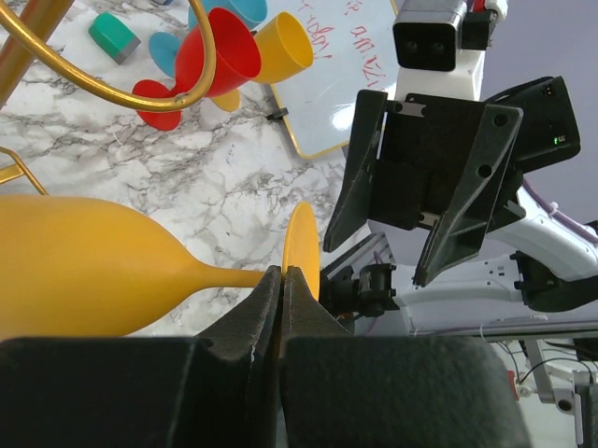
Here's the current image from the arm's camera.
Q: closest to cam between the spot at pixel x=188, y=243 and the spot at pixel x=210, y=16?
A: the spot at pixel x=210, y=16
Q: Estimate the distance from the camera to the spot at pixel x=453, y=23. In cm, please.
A: 22.1 centimeters
Q: the depth at the spot at pixel x=366, y=231? In cm, please.
A: 92.8 centimeters
